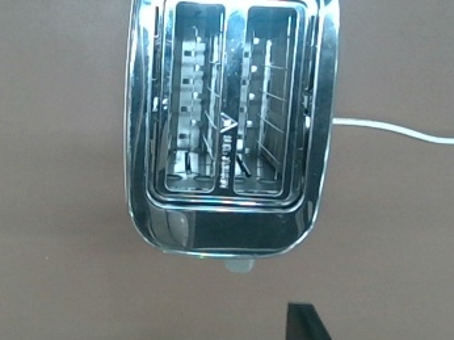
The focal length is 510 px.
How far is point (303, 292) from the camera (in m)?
0.592
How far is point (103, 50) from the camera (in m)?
0.548
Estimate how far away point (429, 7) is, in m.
0.543
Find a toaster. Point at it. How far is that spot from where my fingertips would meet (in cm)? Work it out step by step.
Where the fingertips would meet: at (141, 314), depth ≈ 16.4 cm
Toaster: at (231, 105), depth ≈ 37.5 cm
Forward = object depth - fingertip depth = 37.5 - 16.4 = 21.1 cm
Right of the fingertips ≈ 5.2 cm
Down from the fingertips ≈ -7.7 cm
Distance = √(forward² + right² + down²) = √(21.1² + 5.2² + (-7.7)²) = 23.1 cm
